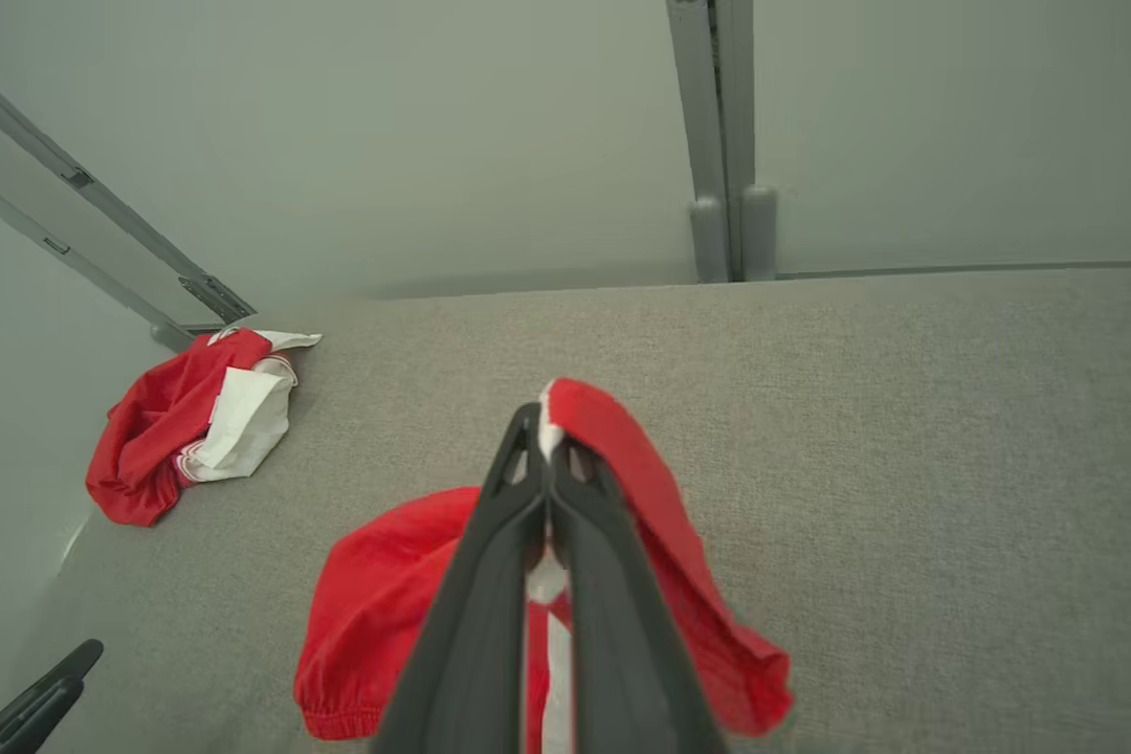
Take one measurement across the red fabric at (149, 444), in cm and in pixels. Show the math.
Actual span ≈ 17.4 cm
Edges: (107, 515), (211, 345)
Span in pixels = √((211 − 107)² + (515 − 345)²) = 199 px
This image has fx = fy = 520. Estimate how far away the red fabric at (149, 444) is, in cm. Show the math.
Distance from the camera = focal length × actual span / span in pixels = 520 × 17.4 / 199 = 45.5 cm
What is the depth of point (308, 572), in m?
0.351
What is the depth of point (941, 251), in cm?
53.7
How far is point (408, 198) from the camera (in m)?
0.671
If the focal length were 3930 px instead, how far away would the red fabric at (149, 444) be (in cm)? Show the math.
Distance from the camera = focal length × actual span / span in pixels = 3930 × 17.4 / 199 = 343.6 cm
